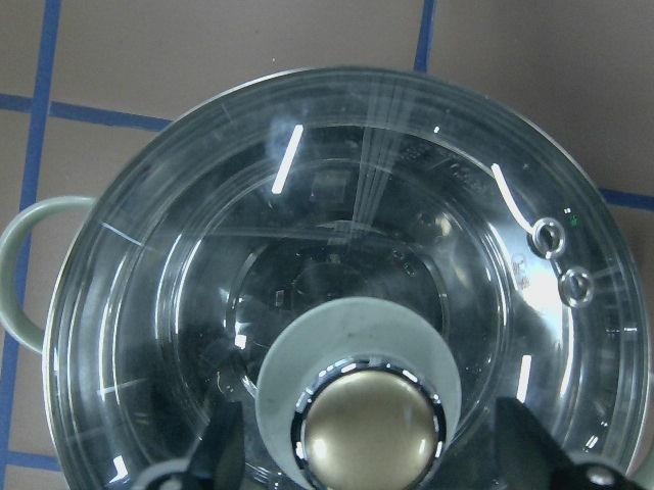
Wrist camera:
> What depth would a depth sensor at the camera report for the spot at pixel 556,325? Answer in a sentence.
The estimated depth of the spot at pixel 556,325 from the camera is 212 mm.
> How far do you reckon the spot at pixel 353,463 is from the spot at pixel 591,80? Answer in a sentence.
The spot at pixel 591,80 lies at a distance from the spot at pixel 353,463 of about 308 mm.
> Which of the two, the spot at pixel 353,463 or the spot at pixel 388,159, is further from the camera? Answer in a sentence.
Of the spot at pixel 353,463 and the spot at pixel 388,159, the camera is farther from the spot at pixel 388,159.
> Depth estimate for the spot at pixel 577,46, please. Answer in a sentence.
The image puts the spot at pixel 577,46 at a depth of 320 mm.
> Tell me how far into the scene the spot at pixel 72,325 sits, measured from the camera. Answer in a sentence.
In this image, the depth of the spot at pixel 72,325 is roughly 186 mm.
